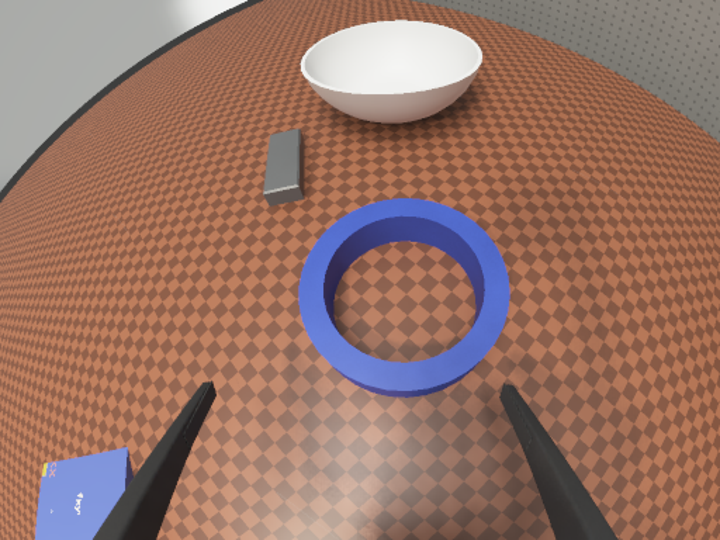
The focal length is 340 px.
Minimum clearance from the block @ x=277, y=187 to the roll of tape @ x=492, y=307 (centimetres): 4.7
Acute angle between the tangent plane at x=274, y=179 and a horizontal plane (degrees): 0
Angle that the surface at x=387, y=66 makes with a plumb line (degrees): 48
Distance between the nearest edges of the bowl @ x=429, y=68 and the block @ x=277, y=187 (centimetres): 2.9
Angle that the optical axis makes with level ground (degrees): 60
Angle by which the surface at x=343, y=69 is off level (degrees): 52
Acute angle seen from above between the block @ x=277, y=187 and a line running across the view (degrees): 84
